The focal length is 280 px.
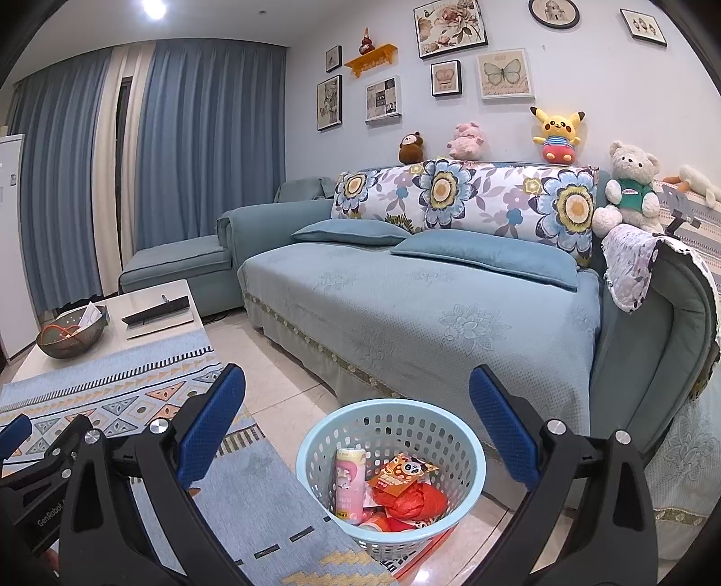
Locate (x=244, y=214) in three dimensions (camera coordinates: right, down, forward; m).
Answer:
(-0.638, -0.432, 1.397)

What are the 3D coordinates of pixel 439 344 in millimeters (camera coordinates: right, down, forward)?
(160, 103, 538)

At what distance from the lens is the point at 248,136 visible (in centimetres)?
226.0

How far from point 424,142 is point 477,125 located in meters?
0.379

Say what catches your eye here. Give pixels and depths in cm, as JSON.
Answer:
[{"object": "teal sofa", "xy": [406, 311], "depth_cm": 62.8}, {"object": "pale blue perforated plastic basket", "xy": [469, 451], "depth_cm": 35.0}, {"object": "pink can", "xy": [349, 482], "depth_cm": 37.8}]

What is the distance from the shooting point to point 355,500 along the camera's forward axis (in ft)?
1.197

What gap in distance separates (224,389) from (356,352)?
0.675 metres

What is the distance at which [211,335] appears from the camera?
4.611ft

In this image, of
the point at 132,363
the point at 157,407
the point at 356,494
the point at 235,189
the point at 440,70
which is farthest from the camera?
the point at 235,189

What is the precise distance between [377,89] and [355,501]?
6.741ft

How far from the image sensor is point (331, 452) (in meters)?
0.425

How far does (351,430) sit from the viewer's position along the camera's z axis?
1.472 ft

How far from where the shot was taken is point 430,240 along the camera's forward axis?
0.978 m

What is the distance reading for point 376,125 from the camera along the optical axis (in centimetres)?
162.4

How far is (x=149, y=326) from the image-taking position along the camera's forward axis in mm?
587

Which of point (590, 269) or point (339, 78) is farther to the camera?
point (339, 78)

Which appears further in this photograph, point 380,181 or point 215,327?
point 215,327

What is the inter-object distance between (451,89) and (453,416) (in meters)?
1.535
